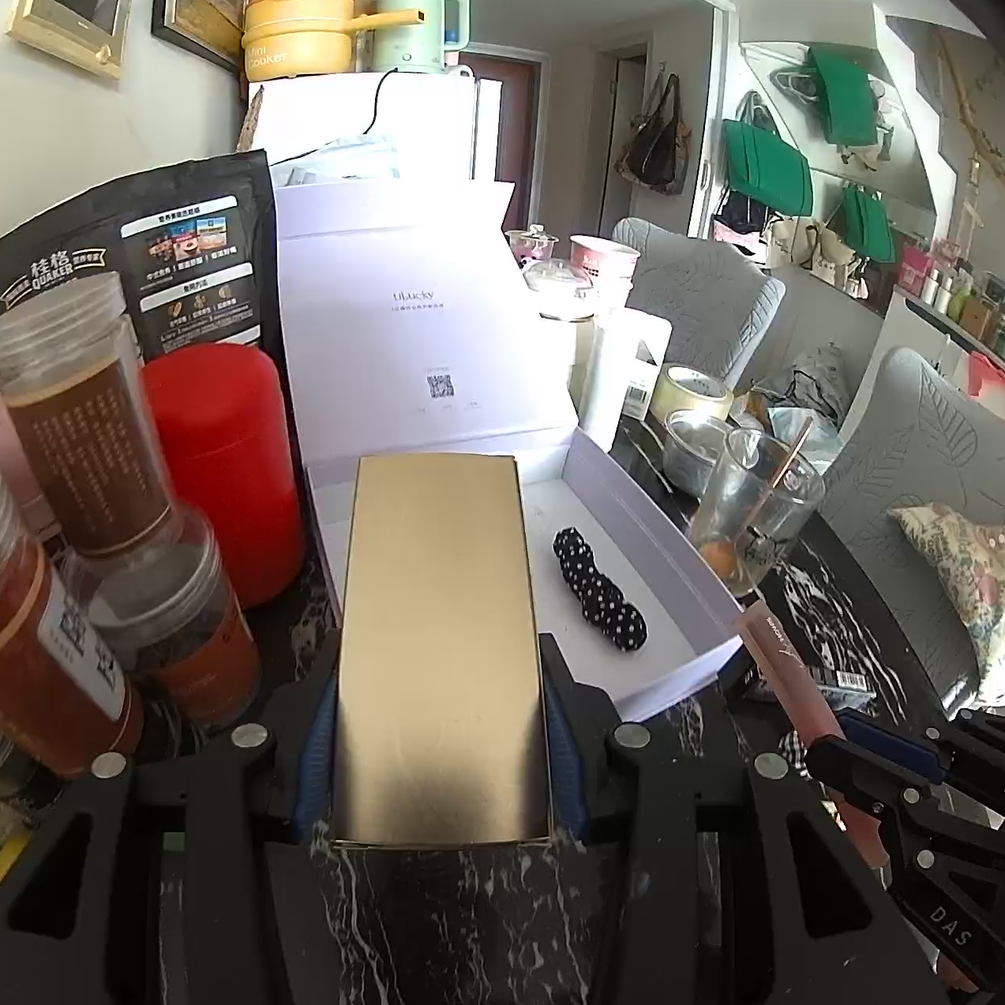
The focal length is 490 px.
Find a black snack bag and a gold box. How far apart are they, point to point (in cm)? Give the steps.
Black snack bag: at (185, 234), depth ~ 25.4 cm
Gold box: at (439, 761), depth ~ 8.9 cm
Difference across the image ~ 29.4 cm
Depth difference = 25.4 - 8.9 = 16.5 cm
Distance = sqrt(difference across the image**2 + depth difference**2) = sqrt(29.4**2 + 16.5**2) = 33.7 cm
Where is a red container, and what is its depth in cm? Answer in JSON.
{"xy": [215, 397], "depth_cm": 22.2}
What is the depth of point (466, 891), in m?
0.183
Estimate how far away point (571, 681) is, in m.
0.096
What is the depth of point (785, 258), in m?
1.527
